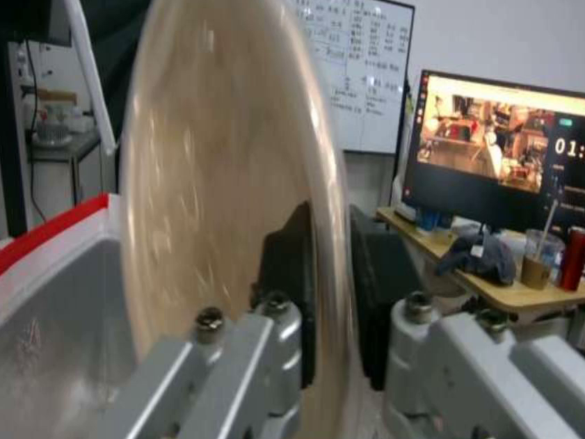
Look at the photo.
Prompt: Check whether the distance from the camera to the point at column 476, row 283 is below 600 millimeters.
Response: No

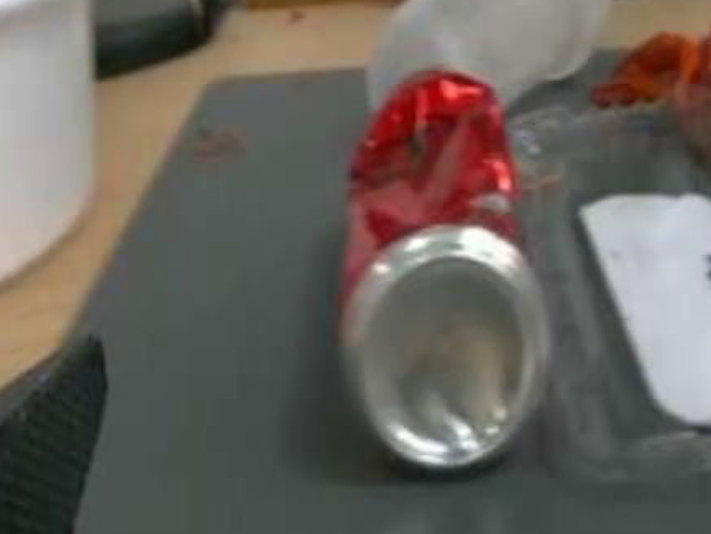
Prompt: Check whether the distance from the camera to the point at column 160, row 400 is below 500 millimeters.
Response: Yes

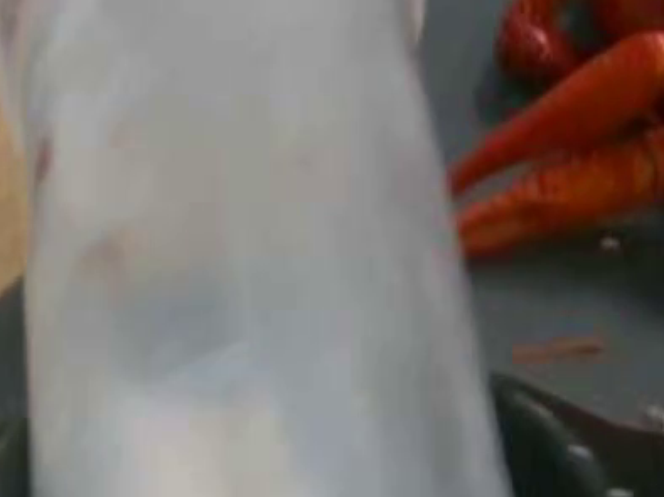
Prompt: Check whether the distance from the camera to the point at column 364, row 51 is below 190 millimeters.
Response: Yes

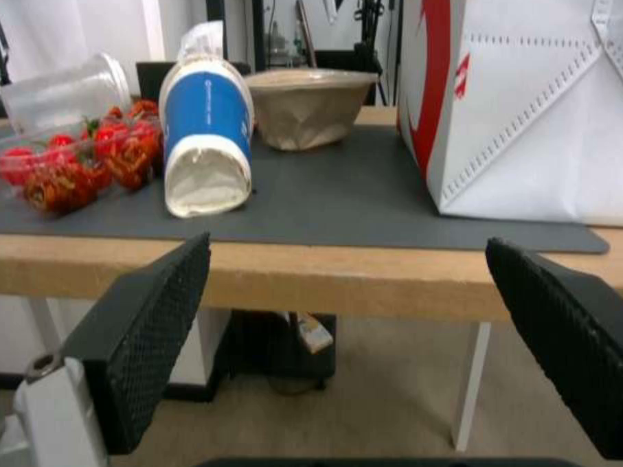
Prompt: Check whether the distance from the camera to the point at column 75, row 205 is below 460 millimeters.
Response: Yes

